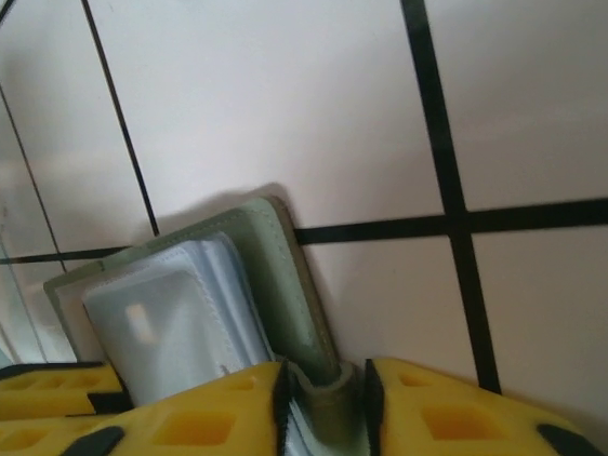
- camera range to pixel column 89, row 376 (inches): 5.9
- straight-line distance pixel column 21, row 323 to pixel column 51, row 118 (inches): 7.9
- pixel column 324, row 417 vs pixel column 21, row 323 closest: pixel column 324, row 417
